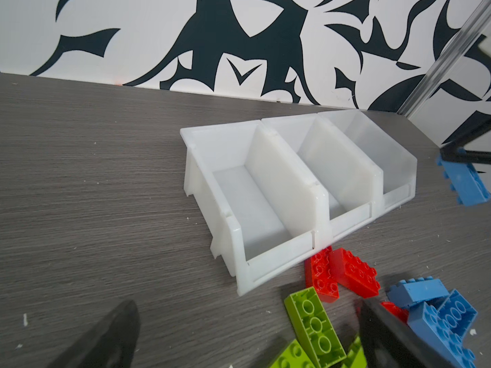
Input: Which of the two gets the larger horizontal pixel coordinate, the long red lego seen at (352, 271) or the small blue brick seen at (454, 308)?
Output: The small blue brick
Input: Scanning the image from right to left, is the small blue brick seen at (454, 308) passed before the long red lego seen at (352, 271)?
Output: Yes
